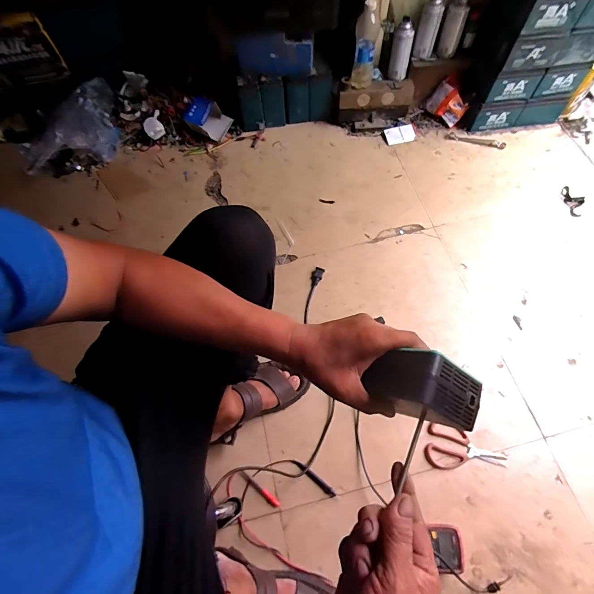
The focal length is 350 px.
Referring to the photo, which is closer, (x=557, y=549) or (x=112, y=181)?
(x=557, y=549)

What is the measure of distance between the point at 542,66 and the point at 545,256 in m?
0.594

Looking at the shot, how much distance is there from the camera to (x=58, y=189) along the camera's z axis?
116.8 centimetres

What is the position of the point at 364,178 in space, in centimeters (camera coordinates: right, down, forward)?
(22.1, -38.7, 114.4)

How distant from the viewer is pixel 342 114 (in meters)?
1.211

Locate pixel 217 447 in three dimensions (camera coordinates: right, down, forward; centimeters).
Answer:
(-17.9, 34.1, 79.1)

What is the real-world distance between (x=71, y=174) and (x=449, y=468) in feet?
4.614

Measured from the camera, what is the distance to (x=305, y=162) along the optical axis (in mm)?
1167

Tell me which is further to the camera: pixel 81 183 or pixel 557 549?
pixel 81 183

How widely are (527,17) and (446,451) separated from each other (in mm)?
1145

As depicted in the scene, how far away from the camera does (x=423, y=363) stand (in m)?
0.333

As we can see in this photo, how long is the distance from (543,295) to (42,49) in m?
1.682

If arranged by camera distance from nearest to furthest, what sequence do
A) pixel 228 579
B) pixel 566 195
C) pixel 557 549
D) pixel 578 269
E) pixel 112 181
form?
pixel 228 579, pixel 557 549, pixel 578 269, pixel 566 195, pixel 112 181

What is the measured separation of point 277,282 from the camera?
966 mm

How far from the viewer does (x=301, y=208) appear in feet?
3.581

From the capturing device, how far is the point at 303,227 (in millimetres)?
1071

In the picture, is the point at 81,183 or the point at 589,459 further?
the point at 81,183

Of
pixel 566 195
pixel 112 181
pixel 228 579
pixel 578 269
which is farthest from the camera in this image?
pixel 112 181

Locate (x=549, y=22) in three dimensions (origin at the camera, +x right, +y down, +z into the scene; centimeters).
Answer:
(69.4, -75.5, 95.9)

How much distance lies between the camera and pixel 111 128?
48.76 inches

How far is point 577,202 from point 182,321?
1.240 metres

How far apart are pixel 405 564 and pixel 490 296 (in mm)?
805

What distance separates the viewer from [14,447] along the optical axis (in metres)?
0.223
